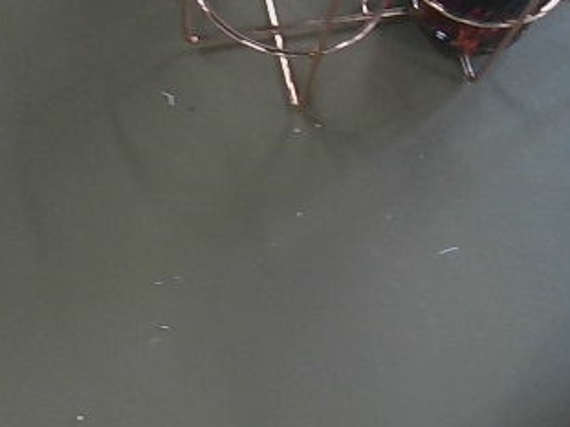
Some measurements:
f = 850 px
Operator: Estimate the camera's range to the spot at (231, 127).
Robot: Approximately 39.3 centimetres
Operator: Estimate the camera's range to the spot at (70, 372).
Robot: Approximately 35.1 centimetres
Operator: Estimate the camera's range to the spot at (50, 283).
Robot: Approximately 36.2 centimetres
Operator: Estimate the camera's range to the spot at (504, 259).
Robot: Approximately 38.8 centimetres
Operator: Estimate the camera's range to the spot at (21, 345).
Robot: Approximately 35.3 centimetres
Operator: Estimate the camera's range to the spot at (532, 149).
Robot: Approximately 40.7 centimetres
